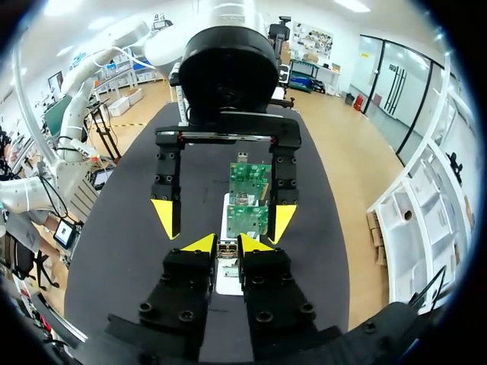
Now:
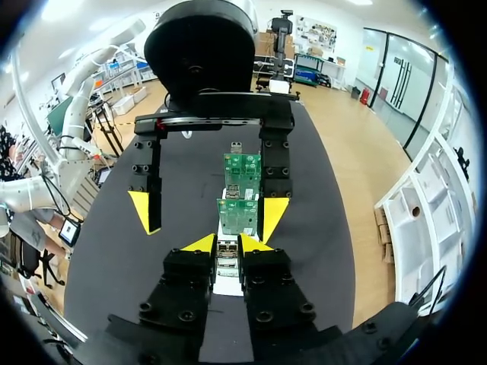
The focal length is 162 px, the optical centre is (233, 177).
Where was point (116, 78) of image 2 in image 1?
[112, 79]
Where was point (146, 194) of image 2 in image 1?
[170, 202]
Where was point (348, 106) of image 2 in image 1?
[341, 112]
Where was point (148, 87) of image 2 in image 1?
[143, 89]
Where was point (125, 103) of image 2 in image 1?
[121, 105]
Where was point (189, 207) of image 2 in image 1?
[191, 211]
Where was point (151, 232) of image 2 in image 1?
[173, 237]
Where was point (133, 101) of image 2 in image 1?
[128, 103]
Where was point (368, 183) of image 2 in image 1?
[361, 188]
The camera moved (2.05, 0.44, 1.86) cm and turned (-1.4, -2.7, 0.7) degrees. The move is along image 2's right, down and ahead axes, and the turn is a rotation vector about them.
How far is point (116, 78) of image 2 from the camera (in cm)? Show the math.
Same point in image 1: (112, 79)
Lens distortion: too large to triangulate
Depth: about 204.4 cm
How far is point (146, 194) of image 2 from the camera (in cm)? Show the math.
Same point in image 1: (170, 202)
Lens distortion: too large to triangulate
Depth: about 11.3 cm
